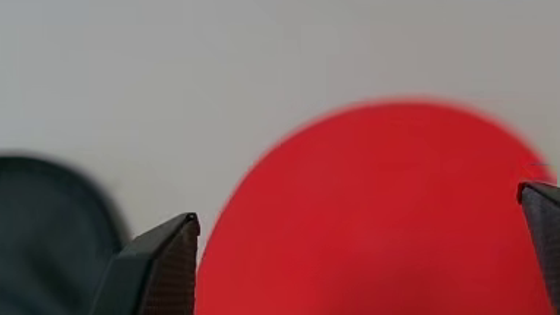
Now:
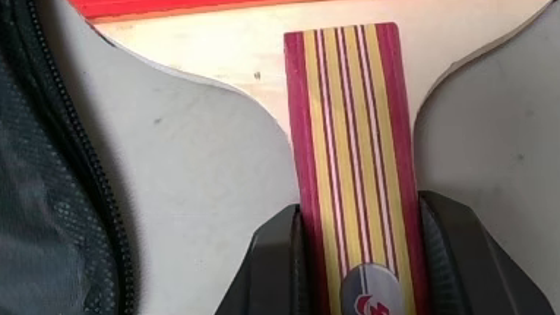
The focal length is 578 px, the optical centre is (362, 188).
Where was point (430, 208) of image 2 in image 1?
on the gripper
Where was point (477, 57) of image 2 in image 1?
out of view
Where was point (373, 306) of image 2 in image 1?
out of view
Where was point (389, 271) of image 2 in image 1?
out of view
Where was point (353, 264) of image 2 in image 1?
out of view
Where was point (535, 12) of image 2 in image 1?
out of view
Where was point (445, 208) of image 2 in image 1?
on the gripper
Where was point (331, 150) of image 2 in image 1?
out of view
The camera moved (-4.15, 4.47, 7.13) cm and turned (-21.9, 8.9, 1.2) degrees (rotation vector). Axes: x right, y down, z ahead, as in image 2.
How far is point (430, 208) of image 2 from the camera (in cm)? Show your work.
Same point in image 1: it moves with the camera, so can't triangulate
Estimated depth ≈ 11.9 cm
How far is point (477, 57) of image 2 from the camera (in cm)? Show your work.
Same point in image 1: out of view, so can't triangulate
Estimated depth ≈ 15.2 cm
